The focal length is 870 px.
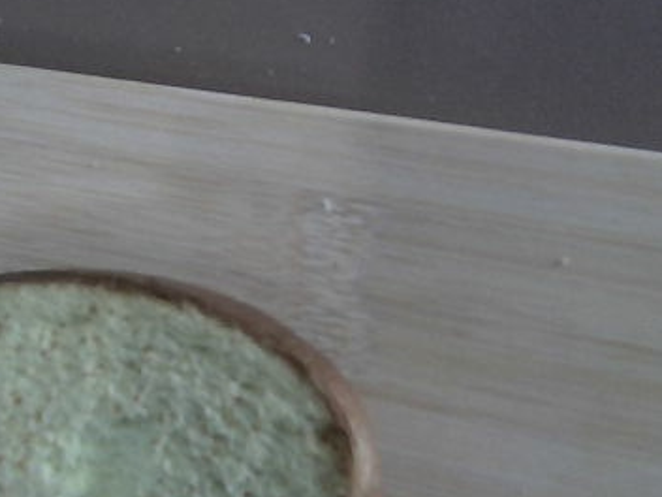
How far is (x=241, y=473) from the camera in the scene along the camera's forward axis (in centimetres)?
15.7

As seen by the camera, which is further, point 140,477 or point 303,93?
point 303,93

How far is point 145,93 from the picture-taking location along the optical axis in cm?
18.4

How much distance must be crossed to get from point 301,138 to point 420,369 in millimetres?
52

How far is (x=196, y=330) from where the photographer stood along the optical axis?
0.161 meters

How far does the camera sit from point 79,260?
0.186m

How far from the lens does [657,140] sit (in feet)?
0.585

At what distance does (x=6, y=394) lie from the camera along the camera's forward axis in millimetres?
167

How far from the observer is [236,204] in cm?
18.0

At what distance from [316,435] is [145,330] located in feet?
0.124

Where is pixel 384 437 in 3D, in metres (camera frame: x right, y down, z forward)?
(0.010, 0.037, 0.173)

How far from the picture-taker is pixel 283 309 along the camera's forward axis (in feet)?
0.579

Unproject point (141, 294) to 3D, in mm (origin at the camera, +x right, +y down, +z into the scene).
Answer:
(-36, 9, 164)

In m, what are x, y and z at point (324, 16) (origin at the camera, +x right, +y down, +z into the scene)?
(-0.002, -0.051, 0.192)

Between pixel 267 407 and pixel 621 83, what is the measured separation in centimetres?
9.6

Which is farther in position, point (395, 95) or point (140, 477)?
point (395, 95)

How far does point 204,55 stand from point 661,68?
97mm

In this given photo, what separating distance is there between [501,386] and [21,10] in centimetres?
14.2

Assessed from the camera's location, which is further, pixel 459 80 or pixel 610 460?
pixel 459 80

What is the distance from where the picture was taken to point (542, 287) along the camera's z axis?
16.8 cm

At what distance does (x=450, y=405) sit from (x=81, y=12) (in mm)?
124
